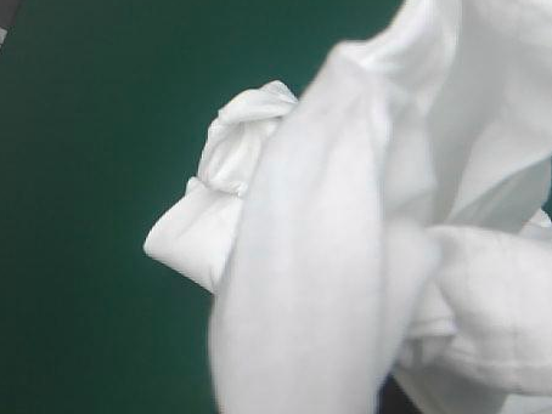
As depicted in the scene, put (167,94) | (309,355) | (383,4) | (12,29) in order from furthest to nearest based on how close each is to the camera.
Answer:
(12,29)
(167,94)
(383,4)
(309,355)

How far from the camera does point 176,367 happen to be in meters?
0.44

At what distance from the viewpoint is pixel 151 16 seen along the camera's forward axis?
21.74 inches

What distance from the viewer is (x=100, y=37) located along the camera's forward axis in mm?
596

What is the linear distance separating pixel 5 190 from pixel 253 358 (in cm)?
61.5

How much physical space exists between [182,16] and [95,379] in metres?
0.31

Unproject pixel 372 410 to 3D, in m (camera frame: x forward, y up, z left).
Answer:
(0.085, -0.029, -0.014)

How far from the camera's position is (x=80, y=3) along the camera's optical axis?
2.074 ft

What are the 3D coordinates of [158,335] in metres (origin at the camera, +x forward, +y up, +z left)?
(0.455, -0.097, 0.088)

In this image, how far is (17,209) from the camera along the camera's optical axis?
0.61 m

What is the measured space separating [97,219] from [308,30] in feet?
0.81

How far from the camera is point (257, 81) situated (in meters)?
0.45

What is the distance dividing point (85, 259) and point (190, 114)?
158 millimetres

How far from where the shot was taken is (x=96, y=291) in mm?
512

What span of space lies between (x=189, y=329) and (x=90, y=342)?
0.11 meters

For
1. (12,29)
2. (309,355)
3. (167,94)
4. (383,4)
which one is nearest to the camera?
(309,355)

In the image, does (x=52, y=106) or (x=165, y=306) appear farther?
(x=52, y=106)

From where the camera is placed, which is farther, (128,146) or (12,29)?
(12,29)

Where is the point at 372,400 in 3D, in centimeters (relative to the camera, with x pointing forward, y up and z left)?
(8.8, -2.8, -1.4)

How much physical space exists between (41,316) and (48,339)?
0.03 m

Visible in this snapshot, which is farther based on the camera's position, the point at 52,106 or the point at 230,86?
the point at 52,106

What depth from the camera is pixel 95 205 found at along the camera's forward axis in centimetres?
53.9

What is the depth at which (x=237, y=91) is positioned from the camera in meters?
0.46
